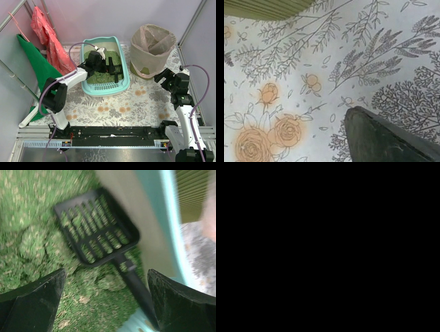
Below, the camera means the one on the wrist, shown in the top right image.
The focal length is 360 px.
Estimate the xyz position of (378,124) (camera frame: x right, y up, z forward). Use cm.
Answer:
(1.5, -1.5, 13.3)

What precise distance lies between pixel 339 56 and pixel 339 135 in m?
0.07

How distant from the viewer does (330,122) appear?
0.31 m

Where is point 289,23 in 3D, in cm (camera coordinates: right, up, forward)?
(-4.0, 5.3, 33.3)

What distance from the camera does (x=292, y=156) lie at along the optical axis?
323mm

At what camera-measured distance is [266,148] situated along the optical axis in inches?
13.06

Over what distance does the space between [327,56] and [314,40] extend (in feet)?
0.07

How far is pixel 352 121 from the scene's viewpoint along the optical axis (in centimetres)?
15.2

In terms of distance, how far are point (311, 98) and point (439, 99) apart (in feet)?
0.33

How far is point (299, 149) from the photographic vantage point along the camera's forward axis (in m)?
0.32

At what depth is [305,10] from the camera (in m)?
0.33

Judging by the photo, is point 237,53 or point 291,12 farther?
point 237,53

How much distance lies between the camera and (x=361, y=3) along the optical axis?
0.31m

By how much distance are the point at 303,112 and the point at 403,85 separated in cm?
8.6

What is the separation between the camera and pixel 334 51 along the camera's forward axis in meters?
0.32

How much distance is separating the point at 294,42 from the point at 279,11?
0.116 ft

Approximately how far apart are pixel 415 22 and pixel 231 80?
0.579ft

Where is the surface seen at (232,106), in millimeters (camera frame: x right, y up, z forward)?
(-99, -26, 347)

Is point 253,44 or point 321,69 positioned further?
point 253,44

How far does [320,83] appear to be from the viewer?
1.046 feet
